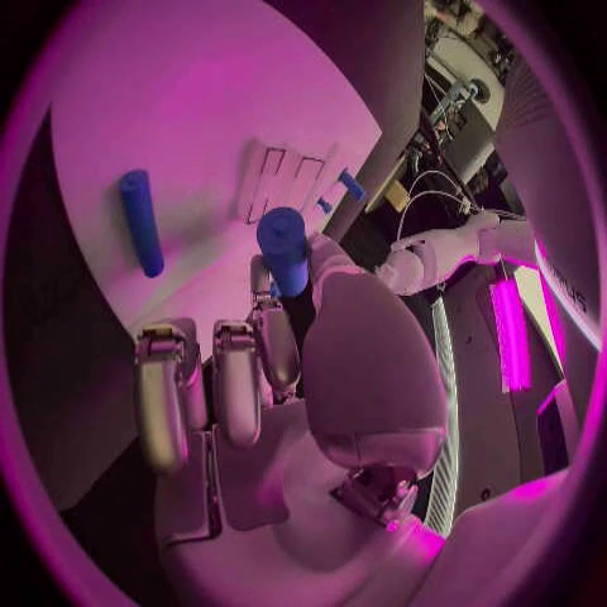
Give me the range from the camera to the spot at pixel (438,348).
The depth is 191.9 centimetres.
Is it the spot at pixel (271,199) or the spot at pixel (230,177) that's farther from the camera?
It would be the spot at pixel (271,199).
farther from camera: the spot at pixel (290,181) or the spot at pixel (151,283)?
That's the spot at pixel (290,181).
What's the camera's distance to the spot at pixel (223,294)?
About 20.5 centimetres.
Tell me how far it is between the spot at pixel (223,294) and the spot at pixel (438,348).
Roughly 272.1 centimetres in a straight line.
